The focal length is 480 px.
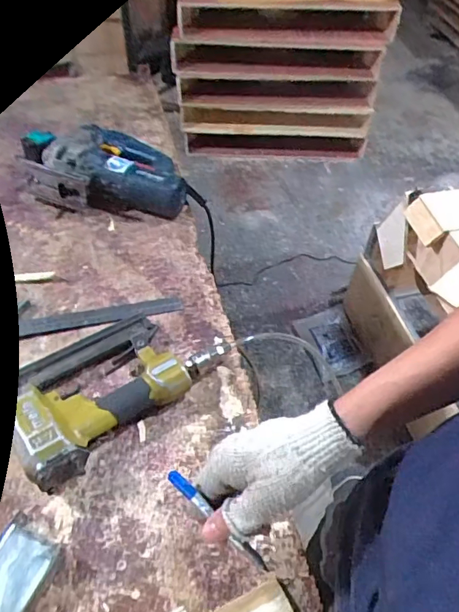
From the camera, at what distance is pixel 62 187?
742 millimetres

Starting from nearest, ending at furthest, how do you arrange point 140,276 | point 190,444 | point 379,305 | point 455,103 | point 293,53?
point 190,444 < point 140,276 < point 379,305 < point 293,53 < point 455,103

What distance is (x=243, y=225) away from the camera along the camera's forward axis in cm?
182.5

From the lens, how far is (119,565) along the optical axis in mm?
473

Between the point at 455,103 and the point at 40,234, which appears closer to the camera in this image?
the point at 40,234

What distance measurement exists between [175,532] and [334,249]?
1.361 metres

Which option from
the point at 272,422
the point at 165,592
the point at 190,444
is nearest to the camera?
the point at 272,422

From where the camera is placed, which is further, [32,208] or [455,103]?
[455,103]

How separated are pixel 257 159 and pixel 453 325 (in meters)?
1.783

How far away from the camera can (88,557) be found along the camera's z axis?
47.7cm

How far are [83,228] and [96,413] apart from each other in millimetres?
348

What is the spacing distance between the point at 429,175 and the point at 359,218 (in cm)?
40.3

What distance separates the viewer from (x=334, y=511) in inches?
19.64

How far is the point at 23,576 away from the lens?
44.4cm

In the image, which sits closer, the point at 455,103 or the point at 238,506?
the point at 238,506

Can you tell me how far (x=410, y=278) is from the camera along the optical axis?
1475 mm

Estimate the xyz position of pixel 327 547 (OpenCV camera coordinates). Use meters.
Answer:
(0.100, 0.248, 0.493)

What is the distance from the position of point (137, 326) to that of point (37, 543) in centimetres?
27.0

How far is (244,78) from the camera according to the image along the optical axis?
183.3 centimetres

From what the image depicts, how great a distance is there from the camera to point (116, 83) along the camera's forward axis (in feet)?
3.426

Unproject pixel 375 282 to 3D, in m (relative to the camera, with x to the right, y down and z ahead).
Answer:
(0.402, -0.065, 1.323)

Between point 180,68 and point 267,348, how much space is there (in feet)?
3.898

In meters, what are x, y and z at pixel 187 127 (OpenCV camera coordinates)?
(-0.175, -0.744, 2.004)
